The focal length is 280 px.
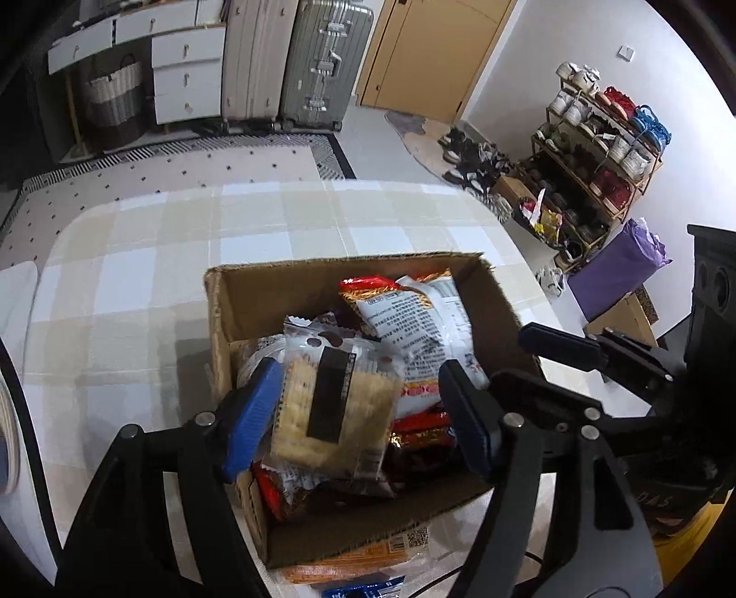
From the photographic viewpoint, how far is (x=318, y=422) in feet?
0.435

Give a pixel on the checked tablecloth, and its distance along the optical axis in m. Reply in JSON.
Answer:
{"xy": [137, 284], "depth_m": 0.229}

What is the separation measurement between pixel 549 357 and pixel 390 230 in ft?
0.868

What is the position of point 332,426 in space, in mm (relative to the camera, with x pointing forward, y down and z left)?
(133, 70, 15)

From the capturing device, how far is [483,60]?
162.4 cm

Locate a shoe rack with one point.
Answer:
[598, 161]

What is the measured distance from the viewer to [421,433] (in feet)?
0.506

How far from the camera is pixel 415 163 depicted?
4.719 ft

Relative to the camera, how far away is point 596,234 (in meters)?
1.131

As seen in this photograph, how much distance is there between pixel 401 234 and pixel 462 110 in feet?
7.960

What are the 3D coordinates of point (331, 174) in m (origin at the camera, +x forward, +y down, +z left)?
(1.155, -0.497, 0.129)

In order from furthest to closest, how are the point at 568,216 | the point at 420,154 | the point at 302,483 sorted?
the point at 420,154
the point at 568,216
the point at 302,483

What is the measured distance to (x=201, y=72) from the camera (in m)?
0.869

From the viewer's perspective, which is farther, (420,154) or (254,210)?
(420,154)

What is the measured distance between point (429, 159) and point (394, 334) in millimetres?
1624

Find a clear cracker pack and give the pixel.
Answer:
(336, 410)

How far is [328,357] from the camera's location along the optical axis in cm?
14.5

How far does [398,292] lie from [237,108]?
145.0cm

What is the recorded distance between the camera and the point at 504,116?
1.755 meters

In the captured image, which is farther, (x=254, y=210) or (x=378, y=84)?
(x=378, y=84)

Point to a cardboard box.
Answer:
[221,312]
